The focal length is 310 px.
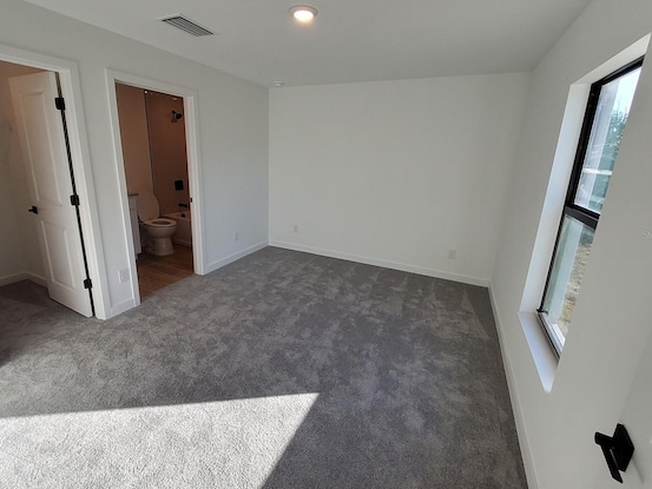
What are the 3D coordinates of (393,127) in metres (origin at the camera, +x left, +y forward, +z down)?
(-0.82, 3.85, -1.46)

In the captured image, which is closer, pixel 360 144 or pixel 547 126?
pixel 547 126

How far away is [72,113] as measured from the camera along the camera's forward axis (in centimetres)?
219

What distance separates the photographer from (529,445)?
167 centimetres

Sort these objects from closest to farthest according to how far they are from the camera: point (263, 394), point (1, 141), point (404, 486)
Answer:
1. point (404, 486)
2. point (263, 394)
3. point (1, 141)

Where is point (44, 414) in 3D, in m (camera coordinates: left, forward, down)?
(1.64, 1.73, 0.98)

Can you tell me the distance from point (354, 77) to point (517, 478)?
3.74 m

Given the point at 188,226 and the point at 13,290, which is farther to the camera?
the point at 188,226

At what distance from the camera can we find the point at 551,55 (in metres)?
2.43

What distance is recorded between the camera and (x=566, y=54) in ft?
6.68

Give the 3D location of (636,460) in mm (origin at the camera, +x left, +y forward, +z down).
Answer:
(-632, 684, 440)

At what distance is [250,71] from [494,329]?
366cm

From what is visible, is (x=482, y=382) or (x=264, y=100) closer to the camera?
(x=482, y=382)

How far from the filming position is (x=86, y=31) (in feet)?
7.06

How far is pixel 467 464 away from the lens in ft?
5.43

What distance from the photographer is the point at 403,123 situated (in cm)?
378

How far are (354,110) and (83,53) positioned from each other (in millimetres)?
2852

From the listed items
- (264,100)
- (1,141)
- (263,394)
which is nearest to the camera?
(263,394)

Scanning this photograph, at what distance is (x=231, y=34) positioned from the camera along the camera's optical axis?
2.30 metres

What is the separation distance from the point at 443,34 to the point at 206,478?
122 inches

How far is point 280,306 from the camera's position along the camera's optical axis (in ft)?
10.3

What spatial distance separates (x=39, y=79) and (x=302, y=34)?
2045 millimetres

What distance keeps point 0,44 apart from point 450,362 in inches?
146
